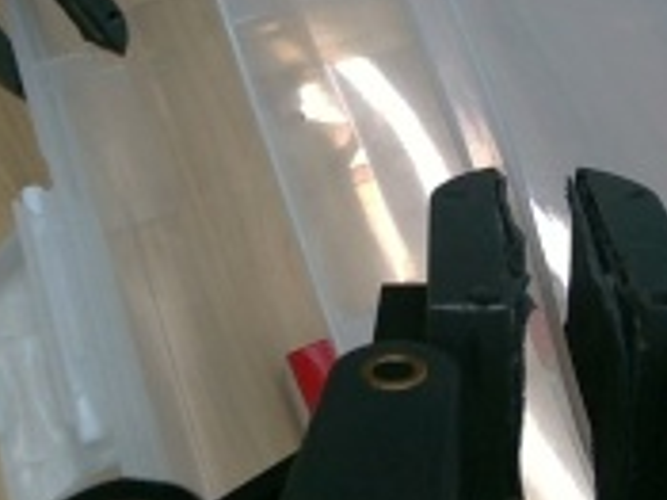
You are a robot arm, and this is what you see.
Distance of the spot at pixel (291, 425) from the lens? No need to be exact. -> It's about 11 in away.
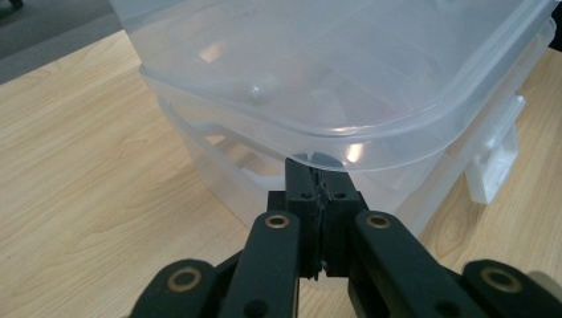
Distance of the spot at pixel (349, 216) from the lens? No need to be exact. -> It's about 3 in away.
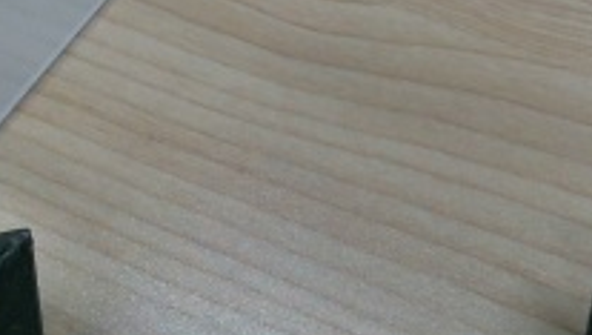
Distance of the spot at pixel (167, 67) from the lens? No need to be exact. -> It's about 5 in away.
